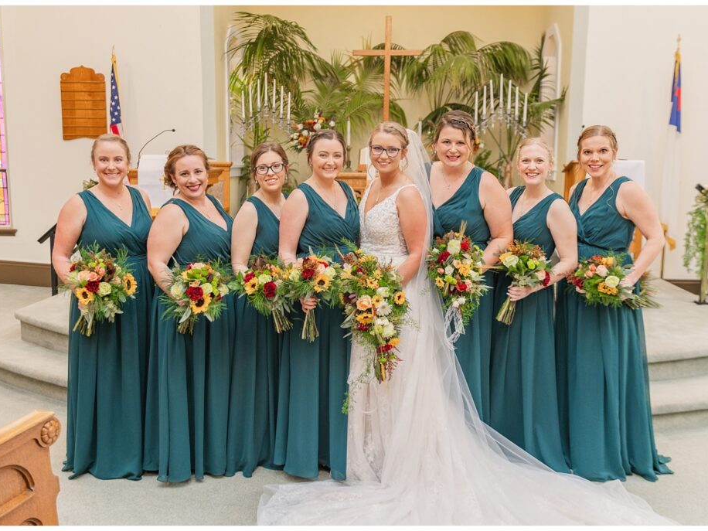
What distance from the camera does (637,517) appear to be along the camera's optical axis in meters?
3.70

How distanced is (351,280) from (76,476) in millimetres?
2053

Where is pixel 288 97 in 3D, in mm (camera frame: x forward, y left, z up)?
(8754, 777, 1994)

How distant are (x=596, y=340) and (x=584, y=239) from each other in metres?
0.59

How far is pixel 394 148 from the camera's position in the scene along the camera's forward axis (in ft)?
12.9

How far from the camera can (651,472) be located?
4369 mm

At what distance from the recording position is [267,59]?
933 centimetres

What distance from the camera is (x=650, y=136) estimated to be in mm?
8354

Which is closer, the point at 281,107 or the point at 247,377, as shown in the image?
the point at 247,377

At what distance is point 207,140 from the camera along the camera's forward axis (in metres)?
8.57

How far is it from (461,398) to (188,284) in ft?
5.28

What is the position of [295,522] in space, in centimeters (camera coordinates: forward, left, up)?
(369, 29, -129)

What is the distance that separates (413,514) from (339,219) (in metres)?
1.60

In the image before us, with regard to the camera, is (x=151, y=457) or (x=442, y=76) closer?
(x=151, y=457)

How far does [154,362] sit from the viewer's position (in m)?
4.29

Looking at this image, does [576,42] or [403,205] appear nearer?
[403,205]

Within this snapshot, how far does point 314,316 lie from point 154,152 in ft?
17.6

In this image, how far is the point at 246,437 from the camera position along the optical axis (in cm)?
437

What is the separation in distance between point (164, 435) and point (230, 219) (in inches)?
51.3

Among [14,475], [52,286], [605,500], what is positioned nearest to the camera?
[14,475]

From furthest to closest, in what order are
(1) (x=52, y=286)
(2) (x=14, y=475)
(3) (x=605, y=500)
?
(1) (x=52, y=286) > (3) (x=605, y=500) > (2) (x=14, y=475)

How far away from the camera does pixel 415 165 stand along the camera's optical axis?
405cm

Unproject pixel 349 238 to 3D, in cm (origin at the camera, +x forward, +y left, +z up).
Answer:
(418, 2, 15)
